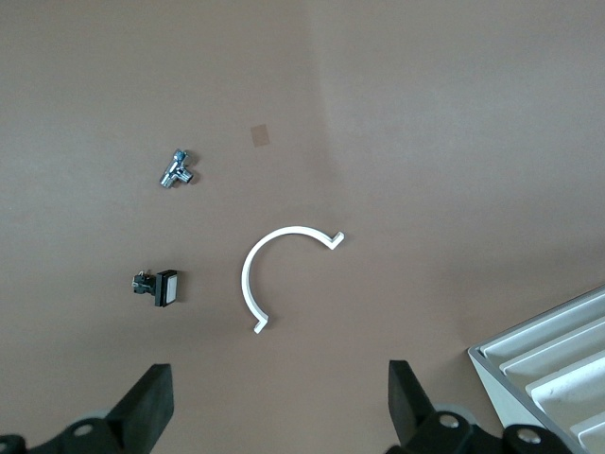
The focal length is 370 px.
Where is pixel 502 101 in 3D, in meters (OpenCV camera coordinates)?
(0.293, -0.193, 0.541)

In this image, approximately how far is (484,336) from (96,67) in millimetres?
717

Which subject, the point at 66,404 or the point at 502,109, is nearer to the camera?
the point at 502,109

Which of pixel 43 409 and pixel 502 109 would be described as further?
pixel 43 409

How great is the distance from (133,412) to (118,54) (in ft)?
1.842

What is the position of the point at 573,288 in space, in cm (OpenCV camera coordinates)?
(42.3, 9.0, 57.3)

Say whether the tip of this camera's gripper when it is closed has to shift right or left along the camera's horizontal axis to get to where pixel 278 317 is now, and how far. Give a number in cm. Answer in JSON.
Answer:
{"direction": "left", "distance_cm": 3.2}

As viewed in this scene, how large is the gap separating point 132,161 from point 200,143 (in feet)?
0.348

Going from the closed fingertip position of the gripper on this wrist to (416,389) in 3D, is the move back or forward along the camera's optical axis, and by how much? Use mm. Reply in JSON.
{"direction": "back", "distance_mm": 39}

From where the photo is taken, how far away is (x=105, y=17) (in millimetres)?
522

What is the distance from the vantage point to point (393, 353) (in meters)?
0.581

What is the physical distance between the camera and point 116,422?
113 millimetres

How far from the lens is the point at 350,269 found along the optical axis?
0.566 m

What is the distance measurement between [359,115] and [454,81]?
14.8cm

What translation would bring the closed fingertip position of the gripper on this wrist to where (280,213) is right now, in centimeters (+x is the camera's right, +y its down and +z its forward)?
(-2.8, -8.9, 39.1)

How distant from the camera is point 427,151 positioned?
54.8cm

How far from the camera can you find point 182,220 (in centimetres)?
55.5

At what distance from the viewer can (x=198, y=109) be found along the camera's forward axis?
0.537m

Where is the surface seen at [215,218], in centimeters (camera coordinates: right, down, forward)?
(-13.7, -1.8, 55.5)

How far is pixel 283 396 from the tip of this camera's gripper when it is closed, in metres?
0.471

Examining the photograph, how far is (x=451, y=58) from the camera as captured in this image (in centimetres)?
53.4

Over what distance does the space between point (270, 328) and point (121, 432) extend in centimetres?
47.2

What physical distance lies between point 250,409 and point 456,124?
0.548 meters

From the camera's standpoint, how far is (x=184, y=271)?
563 mm
